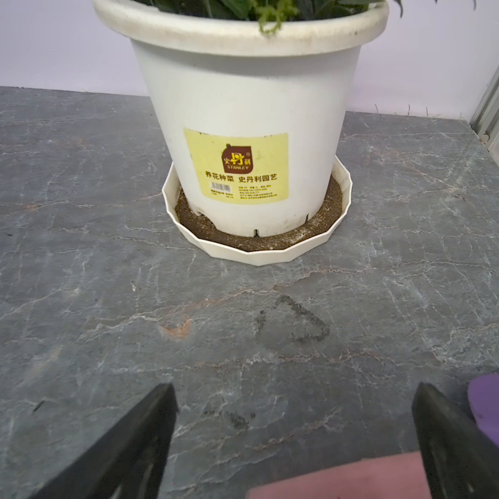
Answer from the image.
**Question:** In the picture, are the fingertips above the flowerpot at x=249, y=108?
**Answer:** no

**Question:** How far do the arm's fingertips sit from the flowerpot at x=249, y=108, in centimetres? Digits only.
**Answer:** 12.5

